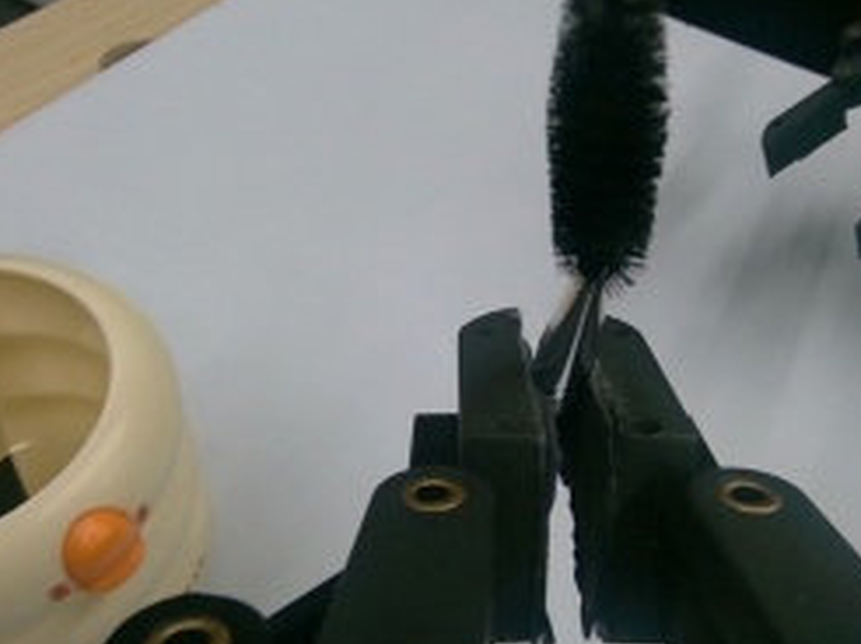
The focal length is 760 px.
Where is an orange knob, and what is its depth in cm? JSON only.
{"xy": [103, 544], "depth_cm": 16.5}
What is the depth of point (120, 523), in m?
0.168
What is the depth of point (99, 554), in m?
0.164
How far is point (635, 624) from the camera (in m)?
0.082
